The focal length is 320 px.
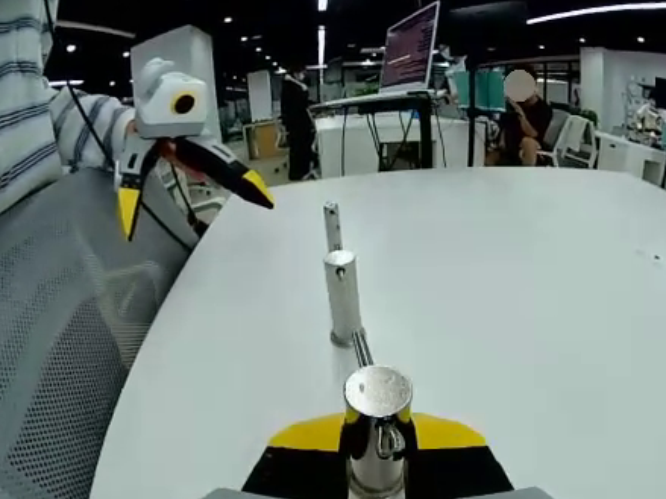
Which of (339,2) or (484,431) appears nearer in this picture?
(484,431)

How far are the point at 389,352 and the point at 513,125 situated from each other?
2228mm

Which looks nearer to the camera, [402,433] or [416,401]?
[402,433]

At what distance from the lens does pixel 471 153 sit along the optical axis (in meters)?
1.744

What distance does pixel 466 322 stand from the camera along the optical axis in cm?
21.9

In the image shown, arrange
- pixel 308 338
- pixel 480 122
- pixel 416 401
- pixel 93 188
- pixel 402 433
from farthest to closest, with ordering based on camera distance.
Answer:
pixel 480 122, pixel 93 188, pixel 308 338, pixel 416 401, pixel 402 433

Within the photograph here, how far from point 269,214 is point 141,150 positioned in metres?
0.245

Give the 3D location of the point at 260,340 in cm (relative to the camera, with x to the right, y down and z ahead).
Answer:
(-5.5, 6.7, 22.8)

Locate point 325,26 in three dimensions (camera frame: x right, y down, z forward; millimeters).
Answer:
(-203, -3599, 4277)

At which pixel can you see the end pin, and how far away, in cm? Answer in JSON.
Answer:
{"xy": [378, 426], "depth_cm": 9.2}

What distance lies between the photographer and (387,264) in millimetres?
311

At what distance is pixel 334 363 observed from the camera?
20.0 cm

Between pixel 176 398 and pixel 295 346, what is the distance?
93 millimetres

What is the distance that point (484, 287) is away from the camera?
0.256 meters

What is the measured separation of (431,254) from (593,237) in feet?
0.792

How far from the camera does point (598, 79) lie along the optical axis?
3.414 metres

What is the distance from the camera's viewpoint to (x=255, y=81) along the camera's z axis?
195.25 inches

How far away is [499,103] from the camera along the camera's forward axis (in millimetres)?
1513
